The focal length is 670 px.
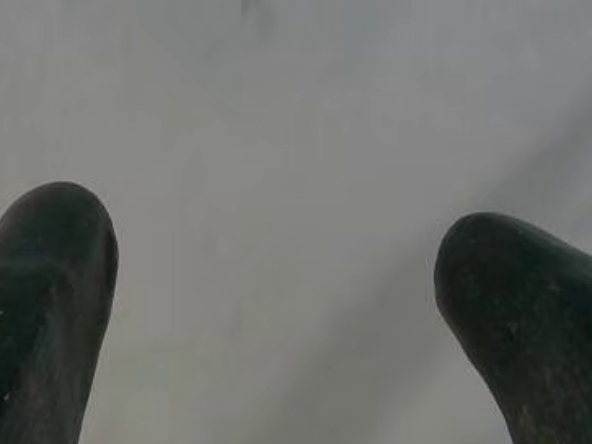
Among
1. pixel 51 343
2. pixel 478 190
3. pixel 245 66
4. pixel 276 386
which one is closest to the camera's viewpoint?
pixel 51 343

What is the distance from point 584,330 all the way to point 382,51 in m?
0.134

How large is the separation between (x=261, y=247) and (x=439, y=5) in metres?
0.103

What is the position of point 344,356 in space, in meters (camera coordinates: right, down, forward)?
(0.020, 0.055, 0.277)

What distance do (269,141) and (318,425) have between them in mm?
156

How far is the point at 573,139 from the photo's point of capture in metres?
0.211

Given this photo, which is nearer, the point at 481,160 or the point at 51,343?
the point at 51,343

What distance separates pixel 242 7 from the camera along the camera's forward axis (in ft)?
0.600

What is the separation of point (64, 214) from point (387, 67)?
129 millimetres

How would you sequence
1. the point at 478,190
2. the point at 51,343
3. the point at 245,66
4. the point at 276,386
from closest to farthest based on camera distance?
the point at 51,343 < the point at 245,66 < the point at 478,190 < the point at 276,386

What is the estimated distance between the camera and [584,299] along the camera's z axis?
7.4cm

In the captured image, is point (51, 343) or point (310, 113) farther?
point (310, 113)

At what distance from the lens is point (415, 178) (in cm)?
22.0

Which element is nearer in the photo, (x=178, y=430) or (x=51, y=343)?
(x=51, y=343)

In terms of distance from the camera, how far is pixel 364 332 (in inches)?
10.52

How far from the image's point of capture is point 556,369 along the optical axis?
0.076 m

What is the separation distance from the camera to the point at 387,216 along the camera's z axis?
23.0 centimetres

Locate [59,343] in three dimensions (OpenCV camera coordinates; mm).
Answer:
(-25, 13, 70)

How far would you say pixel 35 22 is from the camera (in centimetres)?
18.4

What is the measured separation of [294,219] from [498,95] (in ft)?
0.253

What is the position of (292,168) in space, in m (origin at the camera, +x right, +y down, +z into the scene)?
(-0.001, -0.017, 0.217)

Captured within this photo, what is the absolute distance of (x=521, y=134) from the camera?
21.0 cm

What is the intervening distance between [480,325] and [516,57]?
122 millimetres
